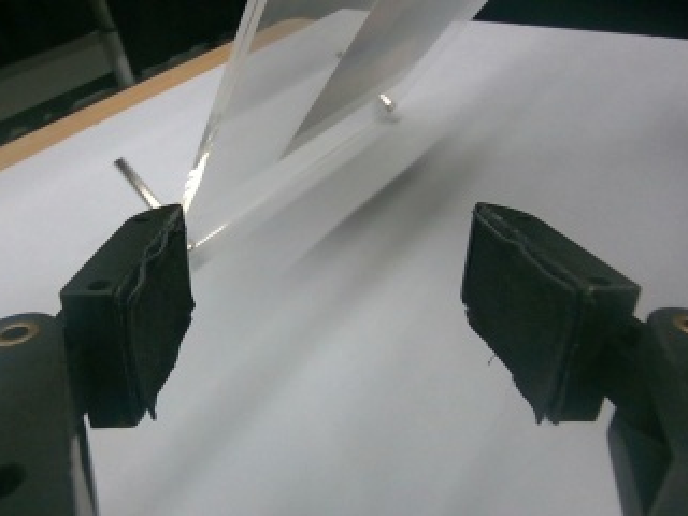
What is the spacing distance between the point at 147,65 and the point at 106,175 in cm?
171.4

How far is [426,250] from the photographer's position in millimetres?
276

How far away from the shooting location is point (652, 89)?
42.7 centimetres

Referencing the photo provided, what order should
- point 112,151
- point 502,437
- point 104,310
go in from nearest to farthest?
point 104,310, point 502,437, point 112,151

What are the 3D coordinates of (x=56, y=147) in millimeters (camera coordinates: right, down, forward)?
(-260, -100, 397)

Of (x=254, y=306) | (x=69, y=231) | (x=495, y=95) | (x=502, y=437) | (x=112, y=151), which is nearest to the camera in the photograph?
(x=502, y=437)

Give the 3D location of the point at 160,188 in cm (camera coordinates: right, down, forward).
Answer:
(-13.9, -5.3, 33.9)

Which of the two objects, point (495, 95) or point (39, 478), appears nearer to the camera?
point (39, 478)

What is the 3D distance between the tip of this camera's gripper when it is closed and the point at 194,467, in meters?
0.129

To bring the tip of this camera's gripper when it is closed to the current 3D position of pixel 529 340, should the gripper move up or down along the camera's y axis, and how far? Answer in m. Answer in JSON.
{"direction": "down", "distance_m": 0.020}

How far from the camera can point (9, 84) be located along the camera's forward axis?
147.3 centimetres

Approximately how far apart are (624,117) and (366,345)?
1.008 ft

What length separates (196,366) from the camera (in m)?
0.219

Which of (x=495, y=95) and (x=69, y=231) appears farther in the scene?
(x=495, y=95)

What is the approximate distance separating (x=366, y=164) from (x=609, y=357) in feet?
0.936

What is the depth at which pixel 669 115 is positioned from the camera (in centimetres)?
38.9

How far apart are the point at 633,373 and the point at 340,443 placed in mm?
137

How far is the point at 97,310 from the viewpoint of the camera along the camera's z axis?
6.8 centimetres

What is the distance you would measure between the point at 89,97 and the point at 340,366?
1888 millimetres

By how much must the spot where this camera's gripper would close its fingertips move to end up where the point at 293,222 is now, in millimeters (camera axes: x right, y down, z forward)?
(-27, -18, 192)

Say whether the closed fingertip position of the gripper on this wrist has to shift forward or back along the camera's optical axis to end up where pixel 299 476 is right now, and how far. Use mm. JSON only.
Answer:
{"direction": "forward", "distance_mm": 73}

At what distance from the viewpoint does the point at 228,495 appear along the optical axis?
17.5 centimetres

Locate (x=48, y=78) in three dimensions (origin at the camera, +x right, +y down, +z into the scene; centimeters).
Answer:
(-105.8, -64.4, 156.6)

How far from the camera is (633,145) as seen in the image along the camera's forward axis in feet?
1.167

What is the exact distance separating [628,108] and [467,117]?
0.128m

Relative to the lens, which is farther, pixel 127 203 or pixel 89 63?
pixel 89 63

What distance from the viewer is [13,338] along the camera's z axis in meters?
0.067
